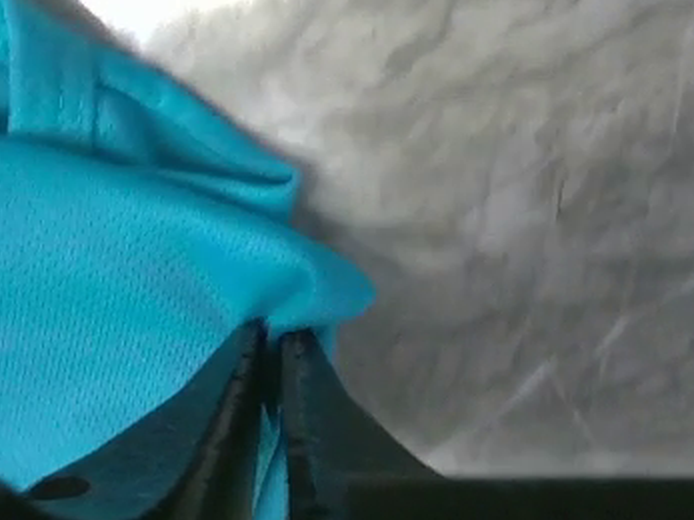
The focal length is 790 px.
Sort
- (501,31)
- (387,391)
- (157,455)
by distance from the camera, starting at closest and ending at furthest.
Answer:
(157,455)
(501,31)
(387,391)

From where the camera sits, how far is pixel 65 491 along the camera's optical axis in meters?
0.074

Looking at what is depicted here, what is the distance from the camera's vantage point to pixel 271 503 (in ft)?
0.519

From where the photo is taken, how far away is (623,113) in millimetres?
130

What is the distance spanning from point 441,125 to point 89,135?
0.203 feet

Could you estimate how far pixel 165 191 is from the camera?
136 mm

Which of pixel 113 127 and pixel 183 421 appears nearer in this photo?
pixel 183 421

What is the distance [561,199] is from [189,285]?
66 millimetres

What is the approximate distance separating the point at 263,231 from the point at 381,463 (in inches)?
2.34

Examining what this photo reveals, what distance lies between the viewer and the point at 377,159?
13.8 cm

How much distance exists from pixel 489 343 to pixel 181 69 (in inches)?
2.93

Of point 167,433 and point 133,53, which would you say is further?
point 133,53

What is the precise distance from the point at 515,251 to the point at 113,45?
0.080 metres

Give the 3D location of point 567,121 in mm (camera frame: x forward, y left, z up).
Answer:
(132, -36, 23)

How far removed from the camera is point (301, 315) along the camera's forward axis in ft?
0.453

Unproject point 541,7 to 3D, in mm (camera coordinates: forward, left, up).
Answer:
(127, -31, 40)

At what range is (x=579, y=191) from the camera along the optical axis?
13.5 centimetres

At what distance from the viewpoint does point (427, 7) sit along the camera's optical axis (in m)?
0.129

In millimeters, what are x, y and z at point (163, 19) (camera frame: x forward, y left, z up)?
(135, 32, 42)

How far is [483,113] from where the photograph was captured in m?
0.133

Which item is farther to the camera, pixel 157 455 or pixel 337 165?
pixel 337 165

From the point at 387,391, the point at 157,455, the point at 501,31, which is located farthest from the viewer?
the point at 387,391

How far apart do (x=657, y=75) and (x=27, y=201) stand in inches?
4.23
